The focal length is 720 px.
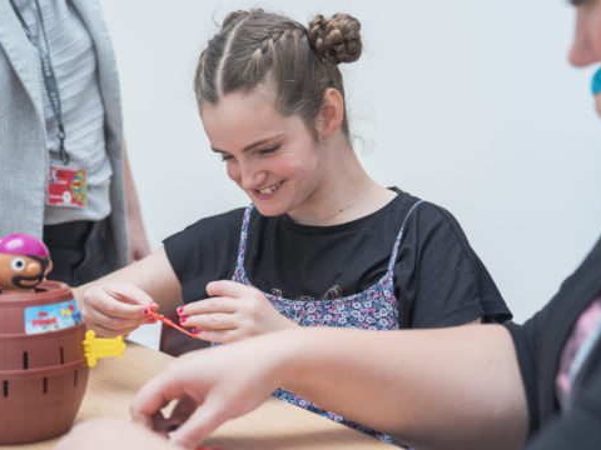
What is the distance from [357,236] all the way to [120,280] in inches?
16.5

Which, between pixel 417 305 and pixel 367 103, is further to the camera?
pixel 367 103

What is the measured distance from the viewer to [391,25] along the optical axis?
2.25 m

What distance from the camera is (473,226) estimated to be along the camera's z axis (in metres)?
2.11

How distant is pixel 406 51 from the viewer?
86.9 inches

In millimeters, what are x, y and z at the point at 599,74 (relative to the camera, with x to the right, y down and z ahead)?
(501, -253, 1235)

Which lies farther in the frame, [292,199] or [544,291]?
[544,291]

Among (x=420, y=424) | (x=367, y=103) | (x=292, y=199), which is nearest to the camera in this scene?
(x=420, y=424)

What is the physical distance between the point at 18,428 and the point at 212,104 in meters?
0.67

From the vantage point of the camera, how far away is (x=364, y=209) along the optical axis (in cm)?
126

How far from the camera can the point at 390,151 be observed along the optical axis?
2.29m

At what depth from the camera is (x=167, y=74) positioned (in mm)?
2533

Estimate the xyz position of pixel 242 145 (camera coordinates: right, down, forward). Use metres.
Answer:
(-0.09, -0.13, 1.17)

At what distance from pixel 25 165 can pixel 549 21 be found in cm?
134

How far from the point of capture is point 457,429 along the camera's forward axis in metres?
0.72

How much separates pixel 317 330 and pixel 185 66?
2013 millimetres

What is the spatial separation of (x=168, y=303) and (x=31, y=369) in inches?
25.5

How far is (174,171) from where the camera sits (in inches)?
101

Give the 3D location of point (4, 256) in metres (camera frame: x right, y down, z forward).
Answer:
(-0.29, 0.03, 0.71)

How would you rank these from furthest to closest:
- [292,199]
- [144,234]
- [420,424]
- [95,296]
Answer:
[144,234]
[292,199]
[95,296]
[420,424]

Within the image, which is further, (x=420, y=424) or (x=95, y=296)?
(x=95, y=296)

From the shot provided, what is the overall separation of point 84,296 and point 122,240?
21.5 inches

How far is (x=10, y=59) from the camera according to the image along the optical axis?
1300 millimetres
